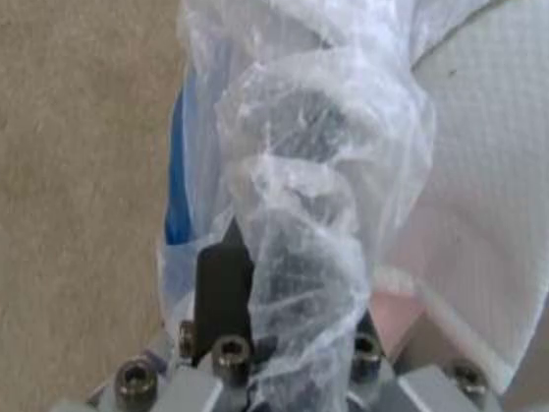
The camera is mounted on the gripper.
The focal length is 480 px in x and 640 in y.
Query: How much distance separates the camera from the surface at [76, 111]?
Result: 46.2 centimeters
Query: How much distance separates the camera from the surface at [39, 38]?
Result: 47.0 centimeters
Query: How much distance separates the camera from the surface at [482, 240]?
Result: 18.4 centimeters
